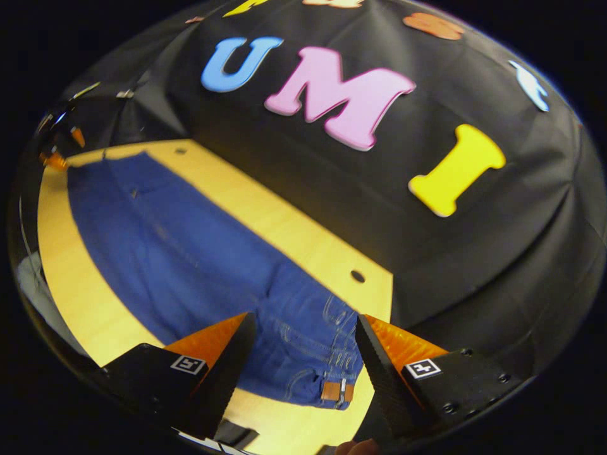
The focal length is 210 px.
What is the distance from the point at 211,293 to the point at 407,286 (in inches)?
24.93

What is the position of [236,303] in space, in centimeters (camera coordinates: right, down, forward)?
(-11.6, 14.6, 31.1)

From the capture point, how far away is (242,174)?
70.7cm

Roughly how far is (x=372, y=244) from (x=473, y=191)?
37.7cm

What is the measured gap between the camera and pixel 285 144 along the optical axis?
1.919 ft

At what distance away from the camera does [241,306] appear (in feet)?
1.019

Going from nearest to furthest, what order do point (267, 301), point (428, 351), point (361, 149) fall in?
1. point (428, 351)
2. point (267, 301)
3. point (361, 149)

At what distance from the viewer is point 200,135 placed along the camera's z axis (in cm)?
64.5

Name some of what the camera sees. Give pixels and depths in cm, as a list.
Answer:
- waist (332, 379): 25.2 cm

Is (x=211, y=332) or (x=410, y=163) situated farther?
(x=410, y=163)

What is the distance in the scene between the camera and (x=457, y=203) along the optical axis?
0.445 metres

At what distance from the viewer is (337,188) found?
59.0 centimetres

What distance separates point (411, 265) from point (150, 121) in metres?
1.234

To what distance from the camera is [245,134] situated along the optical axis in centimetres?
60.3

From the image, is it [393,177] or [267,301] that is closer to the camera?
[267,301]

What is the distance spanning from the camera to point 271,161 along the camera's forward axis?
2.080 feet

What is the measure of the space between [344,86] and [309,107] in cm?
12.7

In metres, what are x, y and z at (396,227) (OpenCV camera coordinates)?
(0.280, 0.000, 0.567)
